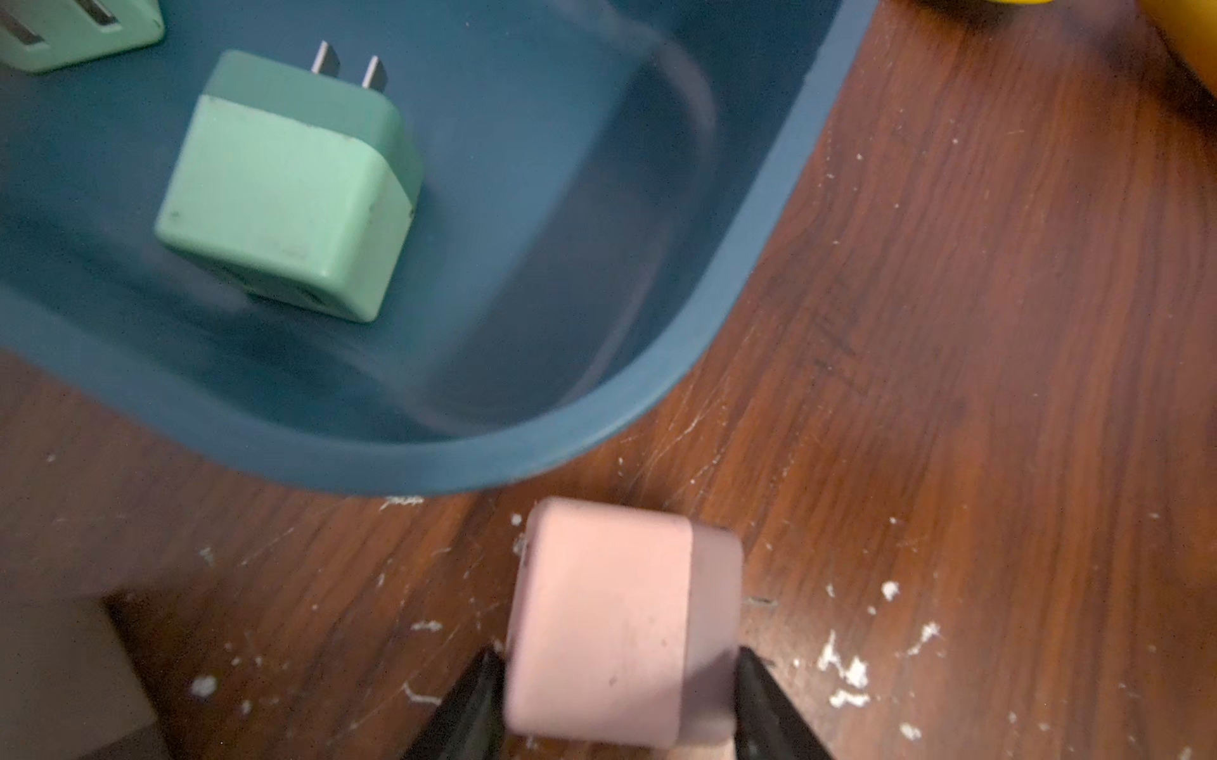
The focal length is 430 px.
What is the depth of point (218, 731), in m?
0.095
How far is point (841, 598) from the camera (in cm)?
11.8
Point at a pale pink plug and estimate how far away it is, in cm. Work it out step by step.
Position in the image: (623, 629)
Edges: (510, 613), (737, 635)
Size in the image = sqrt((737 - 510)**2 + (635 - 613)**2) = 228 px
Real size ~ 4.1 cm
Depth = focal length * real size / size in the image = 430 * 4.1 / 228 = 7.7 cm
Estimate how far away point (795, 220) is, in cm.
13.9
